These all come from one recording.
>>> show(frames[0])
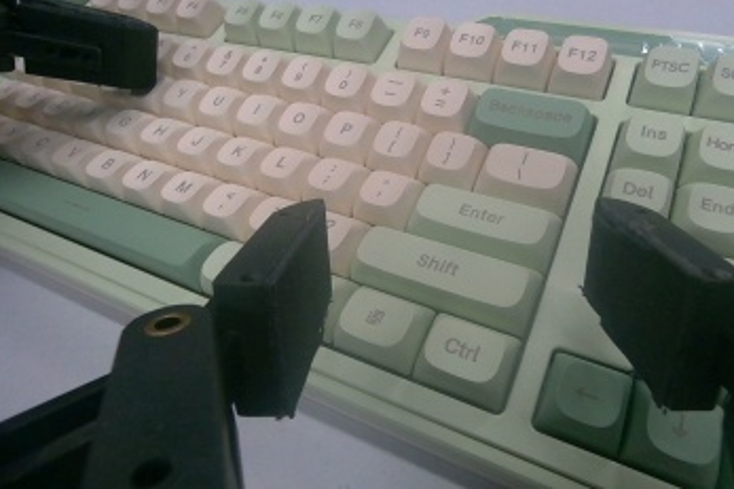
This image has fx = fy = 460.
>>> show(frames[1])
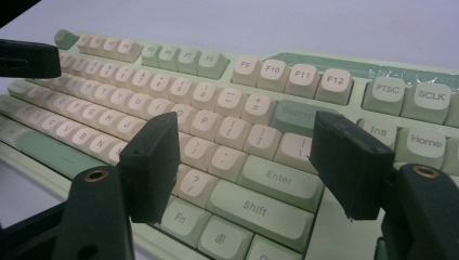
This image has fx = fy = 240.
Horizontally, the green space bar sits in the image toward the left.
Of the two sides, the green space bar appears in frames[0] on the left.
